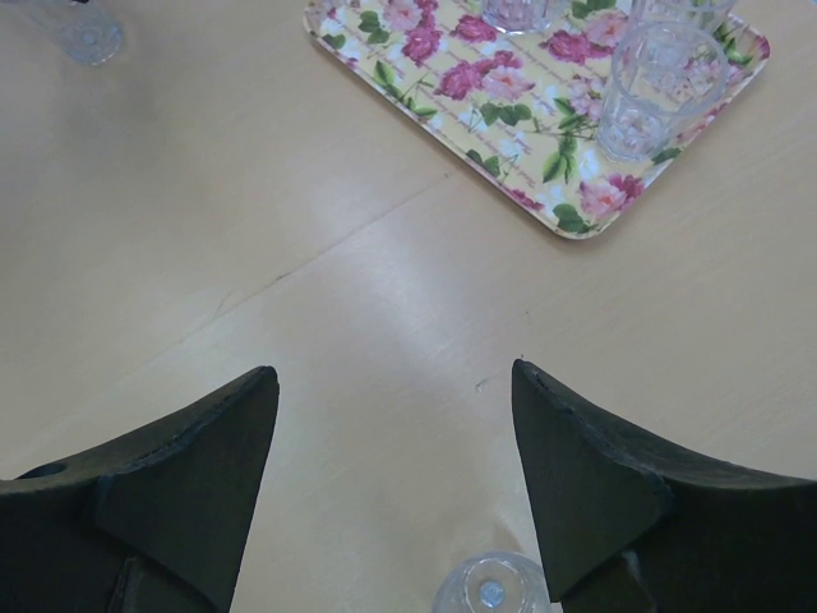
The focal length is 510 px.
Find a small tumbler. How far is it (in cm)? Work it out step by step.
Position in the image: (670, 69)
Opposite edges: (608, 82), (711, 105)
Apparent span = √((711 - 608)² + (105 - 82)²) = 106 px
Physical span ≈ 7.3 cm
Depth = focal length · physical span / apparent span = 510 · 7.3 / 106 = 35.1 cm
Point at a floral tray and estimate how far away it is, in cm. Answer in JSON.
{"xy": [512, 102], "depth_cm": 37.2}
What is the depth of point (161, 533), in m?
0.08
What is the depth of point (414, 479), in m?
0.31
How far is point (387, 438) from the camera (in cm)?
32.1
